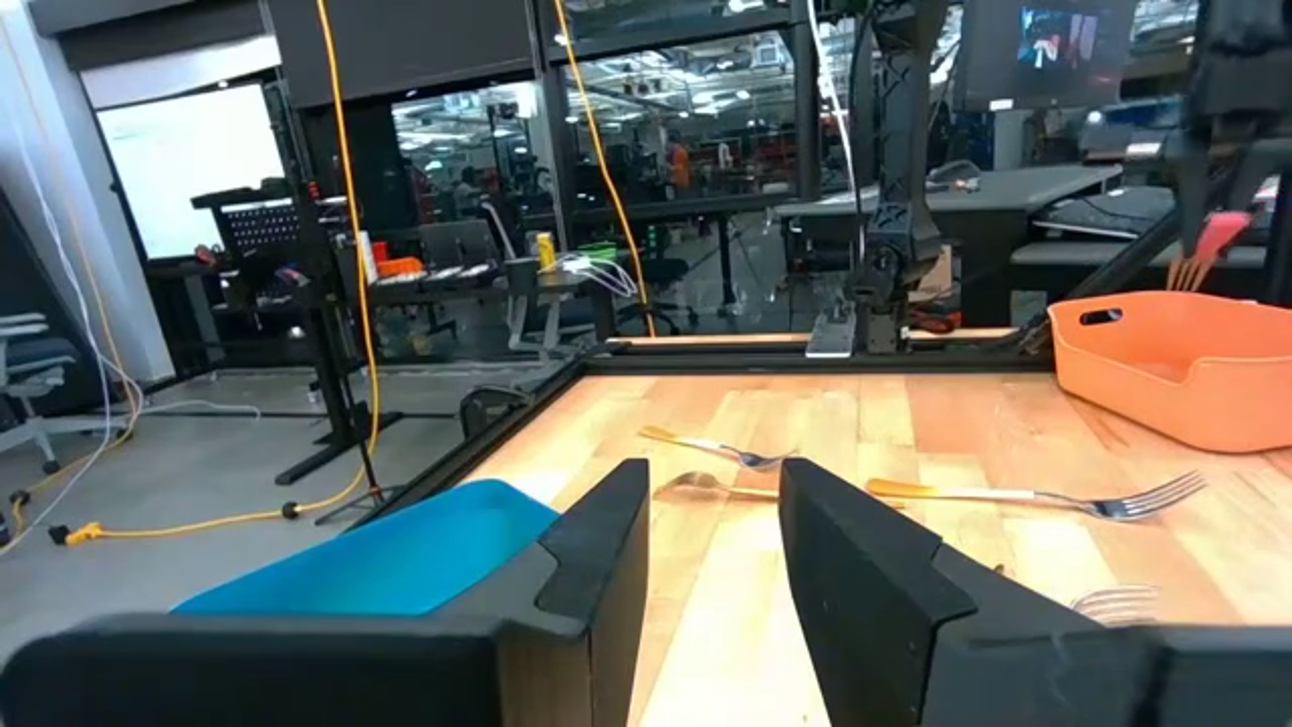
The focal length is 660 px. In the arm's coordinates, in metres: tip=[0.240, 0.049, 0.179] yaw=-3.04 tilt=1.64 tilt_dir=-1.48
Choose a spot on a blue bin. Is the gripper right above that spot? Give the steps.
Blue bin: at (392, 568)
Where the gripper would land: below the image
Error right in the image ≈ -0.193 m
Error up in the image ≈ 0.267 m
Image right, in the arm's axes = (cos(yaw), sin(yaw)) = (cos(-3.04), sin(-3.04)) = (-0.995, -0.101)
Image up, in the arm's axes = (-sin(yaw), cos(yaw)) = (0.101, -0.995)
Move = error right × image right + error up × image up = -0.193 × (-0.995, -0.101) + 0.267 × (0.101, -0.995) = (0.219, -0.246) m
Goal = tip + move = (0.240, 0.049) + (0.219, -0.246) = (0.459, -0.197) m
Distance to move = √(0.219² + (-0.246)²) = 0.329 m
Lined up (within 0.02 m)? 0.329 ≥ 0.02, so no
